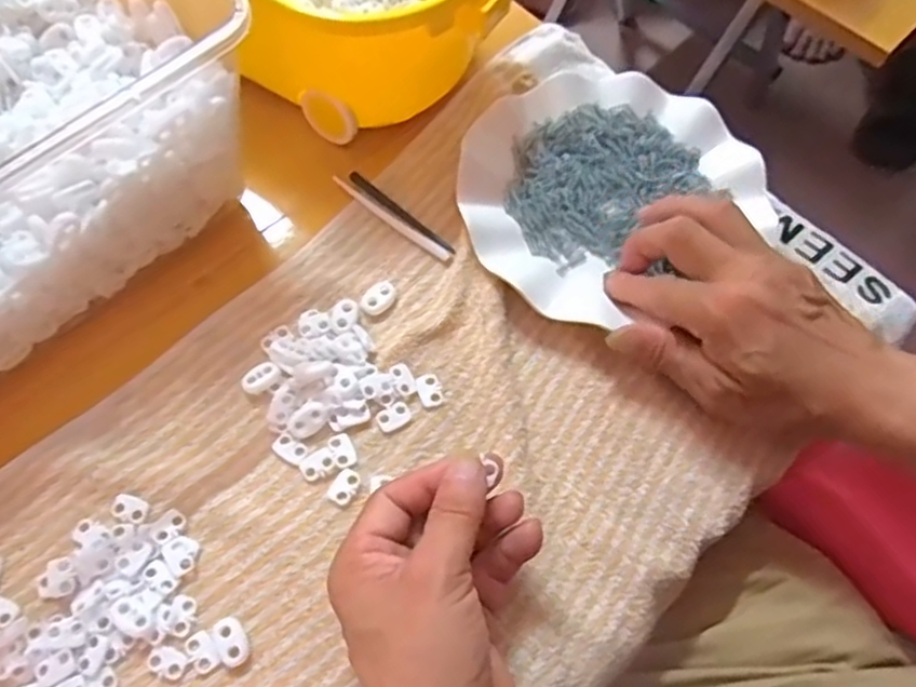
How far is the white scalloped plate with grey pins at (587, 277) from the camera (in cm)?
44.3
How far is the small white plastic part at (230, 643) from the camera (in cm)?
34.4
